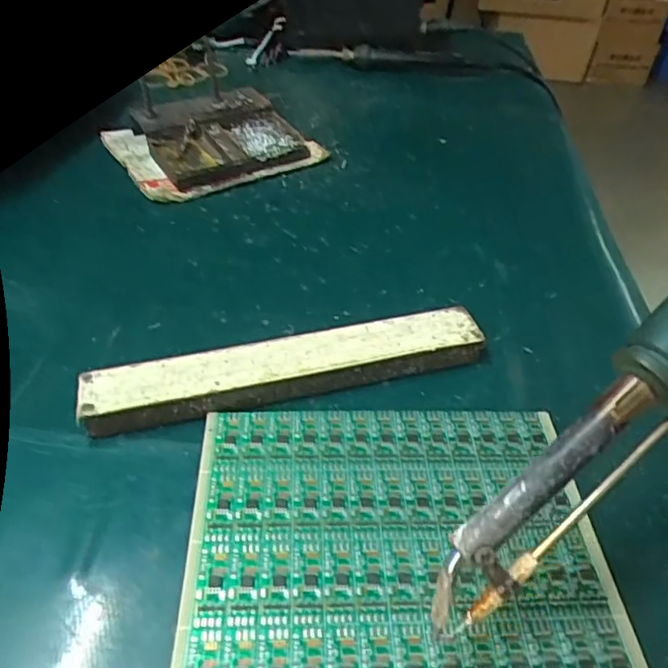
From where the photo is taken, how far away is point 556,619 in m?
0.22

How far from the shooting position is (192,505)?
9.71 inches

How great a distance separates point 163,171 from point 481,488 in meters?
0.33

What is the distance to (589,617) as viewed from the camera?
0.22 meters

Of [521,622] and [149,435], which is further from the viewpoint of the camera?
[149,435]

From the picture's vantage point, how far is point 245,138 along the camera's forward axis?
48.2 cm

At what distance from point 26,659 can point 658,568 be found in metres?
0.24

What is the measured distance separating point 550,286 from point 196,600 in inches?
10.60

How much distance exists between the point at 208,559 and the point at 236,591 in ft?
0.06

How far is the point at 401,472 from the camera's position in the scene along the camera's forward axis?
0.26 metres

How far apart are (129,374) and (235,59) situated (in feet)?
1.53

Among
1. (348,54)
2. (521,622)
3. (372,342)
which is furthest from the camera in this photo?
(348,54)

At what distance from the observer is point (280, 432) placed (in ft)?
0.90

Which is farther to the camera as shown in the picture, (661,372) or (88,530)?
(88,530)

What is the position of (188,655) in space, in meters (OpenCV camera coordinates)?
(-0.051, 0.112, 0.205)

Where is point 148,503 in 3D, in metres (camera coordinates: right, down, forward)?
(-0.078, 0.071, 0.246)

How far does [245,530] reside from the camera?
0.24 meters

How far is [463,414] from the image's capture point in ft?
0.94

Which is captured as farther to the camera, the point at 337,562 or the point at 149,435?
the point at 149,435

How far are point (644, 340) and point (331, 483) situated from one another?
0.14 meters

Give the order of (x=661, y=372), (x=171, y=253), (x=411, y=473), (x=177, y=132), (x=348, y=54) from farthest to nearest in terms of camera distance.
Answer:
1. (x=348, y=54)
2. (x=177, y=132)
3. (x=171, y=253)
4. (x=411, y=473)
5. (x=661, y=372)

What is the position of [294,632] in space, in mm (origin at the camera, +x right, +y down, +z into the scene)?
(-14, 108, 212)

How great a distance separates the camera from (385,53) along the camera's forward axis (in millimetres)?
610
